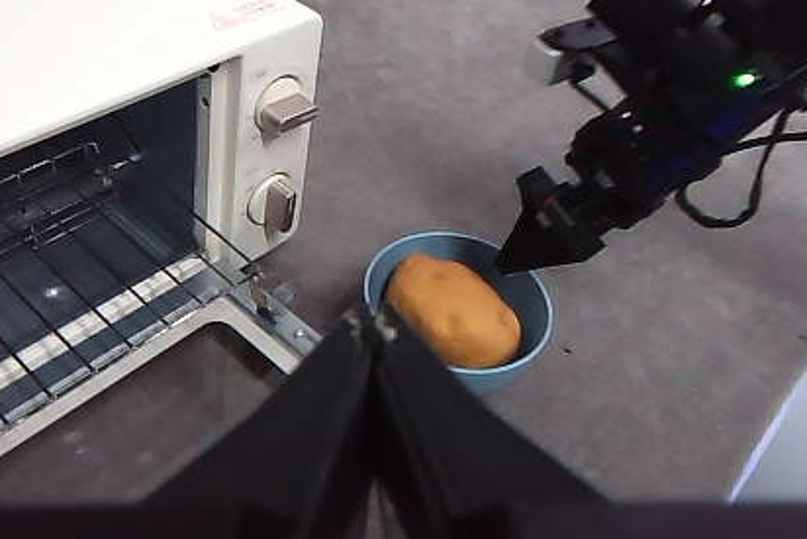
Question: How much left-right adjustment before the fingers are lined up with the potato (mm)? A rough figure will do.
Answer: Centering the tool tip on the potato calls for a sideways translation of 45 mm right.

